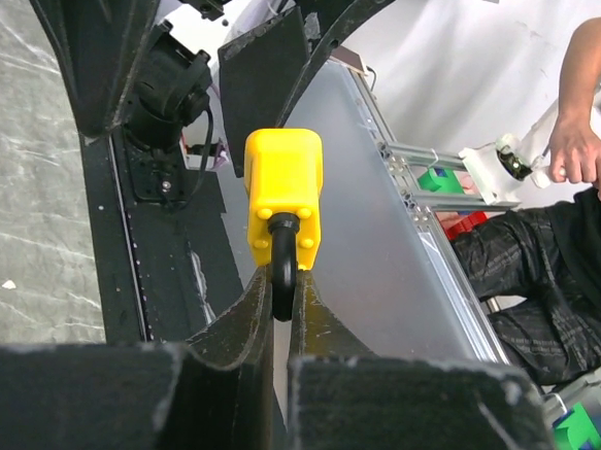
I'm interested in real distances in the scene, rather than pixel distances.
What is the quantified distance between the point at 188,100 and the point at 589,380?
83.9 cm

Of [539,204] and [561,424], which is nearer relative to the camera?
[561,424]

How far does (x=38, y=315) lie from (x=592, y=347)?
892 millimetres

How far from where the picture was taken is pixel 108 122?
0.13 meters

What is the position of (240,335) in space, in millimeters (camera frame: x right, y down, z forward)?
(-13, 23, 85)

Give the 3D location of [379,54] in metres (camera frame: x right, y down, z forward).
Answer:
(0.213, -0.457, 1.076)

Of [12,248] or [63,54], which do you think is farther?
[12,248]

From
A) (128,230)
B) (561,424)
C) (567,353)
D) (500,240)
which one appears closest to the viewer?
(128,230)

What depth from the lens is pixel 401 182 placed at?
0.80 meters

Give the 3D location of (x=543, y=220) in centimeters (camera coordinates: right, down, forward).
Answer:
(53.5, -0.9, 87.3)

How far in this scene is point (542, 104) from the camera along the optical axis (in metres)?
1.62

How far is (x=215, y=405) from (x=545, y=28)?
1.52 metres

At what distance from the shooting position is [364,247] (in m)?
0.64

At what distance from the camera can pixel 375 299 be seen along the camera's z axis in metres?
0.59

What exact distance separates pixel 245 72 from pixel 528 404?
20.6 centimetres

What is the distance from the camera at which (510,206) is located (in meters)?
0.95

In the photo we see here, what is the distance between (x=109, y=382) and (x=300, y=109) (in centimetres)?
74.5

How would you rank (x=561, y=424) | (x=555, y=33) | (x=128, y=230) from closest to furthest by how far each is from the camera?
1. (x=128, y=230)
2. (x=561, y=424)
3. (x=555, y=33)

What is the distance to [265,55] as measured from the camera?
204 mm

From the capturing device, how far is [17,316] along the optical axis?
1.160 feet

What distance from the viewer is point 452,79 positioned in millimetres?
1291

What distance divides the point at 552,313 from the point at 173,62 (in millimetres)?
799

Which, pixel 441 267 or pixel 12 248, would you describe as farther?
pixel 441 267
